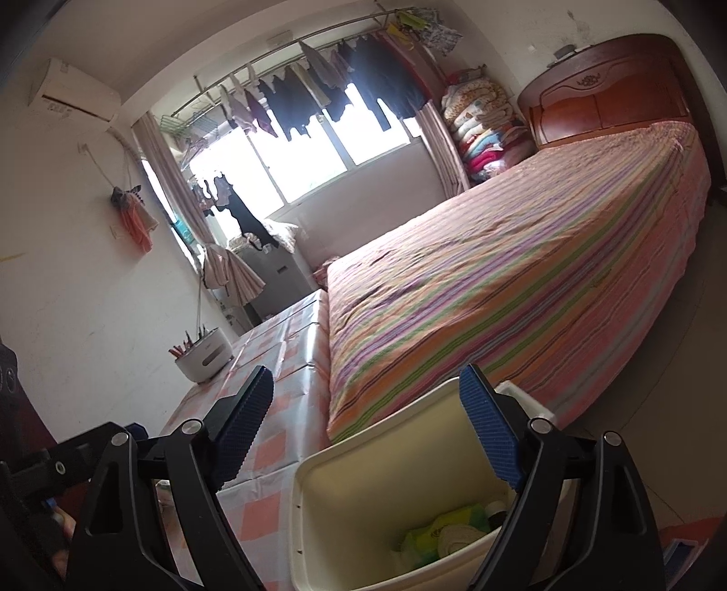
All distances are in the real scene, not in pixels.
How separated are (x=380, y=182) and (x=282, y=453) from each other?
2.790 meters

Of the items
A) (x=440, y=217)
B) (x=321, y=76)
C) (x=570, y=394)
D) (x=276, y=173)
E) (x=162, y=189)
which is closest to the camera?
(x=570, y=394)

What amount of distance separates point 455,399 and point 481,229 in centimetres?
53.7

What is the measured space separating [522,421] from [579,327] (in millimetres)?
436

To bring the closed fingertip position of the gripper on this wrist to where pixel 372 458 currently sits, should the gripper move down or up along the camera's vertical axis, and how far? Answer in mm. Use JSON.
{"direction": "down", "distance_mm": 127}

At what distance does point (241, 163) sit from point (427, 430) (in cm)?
302.5

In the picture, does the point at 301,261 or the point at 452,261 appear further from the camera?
the point at 301,261

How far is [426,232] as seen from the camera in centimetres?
103.0

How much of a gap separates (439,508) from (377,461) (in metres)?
0.124

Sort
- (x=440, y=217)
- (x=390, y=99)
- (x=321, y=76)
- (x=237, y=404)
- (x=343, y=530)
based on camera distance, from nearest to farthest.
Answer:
(x=237, y=404)
(x=343, y=530)
(x=440, y=217)
(x=321, y=76)
(x=390, y=99)

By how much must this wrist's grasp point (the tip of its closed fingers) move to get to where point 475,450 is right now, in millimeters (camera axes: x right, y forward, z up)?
(118, 127, -130)

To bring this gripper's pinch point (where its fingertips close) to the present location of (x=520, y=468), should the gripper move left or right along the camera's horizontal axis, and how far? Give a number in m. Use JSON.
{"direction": "right", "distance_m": 0.041}

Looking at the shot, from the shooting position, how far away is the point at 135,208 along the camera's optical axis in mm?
1051

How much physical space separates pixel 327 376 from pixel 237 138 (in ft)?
9.582

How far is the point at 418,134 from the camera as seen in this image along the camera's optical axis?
262.6cm

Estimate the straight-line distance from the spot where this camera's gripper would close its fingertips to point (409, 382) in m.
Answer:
0.243

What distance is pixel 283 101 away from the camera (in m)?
1.903

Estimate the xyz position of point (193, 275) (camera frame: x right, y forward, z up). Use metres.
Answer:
(-1.137, 1.596, 0.149)

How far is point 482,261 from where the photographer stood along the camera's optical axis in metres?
0.474

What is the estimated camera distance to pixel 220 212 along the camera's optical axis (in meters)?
2.023

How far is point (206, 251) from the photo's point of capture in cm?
169.9

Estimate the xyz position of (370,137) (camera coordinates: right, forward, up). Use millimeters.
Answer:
(56, 2639, 1705)

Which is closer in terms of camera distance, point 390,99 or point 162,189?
point 162,189

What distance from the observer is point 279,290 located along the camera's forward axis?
89.31 inches

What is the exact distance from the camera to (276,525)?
0.186 metres

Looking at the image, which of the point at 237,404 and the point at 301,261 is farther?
the point at 301,261

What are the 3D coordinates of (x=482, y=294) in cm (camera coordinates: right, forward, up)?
(17.1, 38.7, 0.5)
